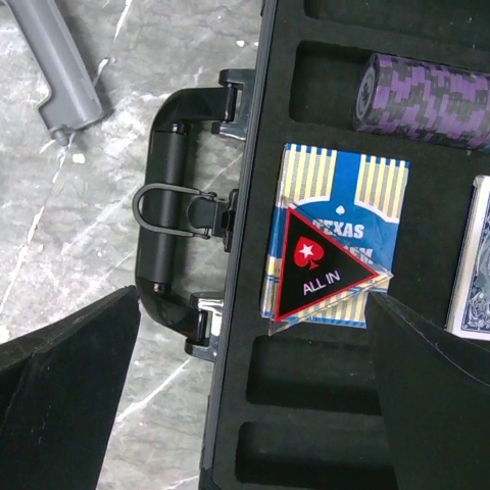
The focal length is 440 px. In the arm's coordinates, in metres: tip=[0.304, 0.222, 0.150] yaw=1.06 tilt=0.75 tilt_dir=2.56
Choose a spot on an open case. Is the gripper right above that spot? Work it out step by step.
Open case: pixel (281, 112)
Going straight down, the gripper lands at: (246, 259)
Error right in the image ≈ 0.018 m
Error up in the image ≈ 0.076 m
Image right, in the arm's axes = (cos(yaw), sin(yaw)) = (cos(1.06), sin(1.06)) = (0.489, 0.872)
Image up, in the arm's axes = (-sin(yaw), cos(yaw)) = (-0.872, 0.489)
Move = error right × image right + error up × image up = 0.018 × (0.489, 0.872) + 0.076 × (-0.872, 0.489) = (-0.057, 0.053) m
Goal = tip + move = (0.304, 0.222) + (-0.057, 0.053) = (0.247, 0.275) m
Length of the move = √((-0.057)² + 0.053²) = 0.078 m
Lined up (within 0.02 m)? 0.078 ≥ 0.02, so no
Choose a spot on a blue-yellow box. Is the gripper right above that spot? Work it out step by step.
Blue-yellow box: pixel (342, 179)
Going straight down, the gripper lands at: (246, 259)
Error right in the image ≈ 0.049 m
Error up in the image ≈ 0.041 m
Image right, in the arm's axes = (cos(yaw), sin(yaw)) = (cos(1.06), sin(1.06)) = (0.489, 0.872)
Image up, in the arm's axes = (-sin(yaw), cos(yaw)) = (-0.872, 0.489)
Move = error right × image right + error up × image up = 0.049 × (0.489, 0.872) + 0.041 × (-0.872, 0.489) = (-0.012, 0.063) m
Goal = tip + move = (0.304, 0.222) + (-0.012, 0.063) = (0.292, 0.285) m
Length of the move = √((-0.012)² + 0.063²) = 0.064 m
Lined up (within 0.02 m)? 0.064 ≥ 0.02, so no
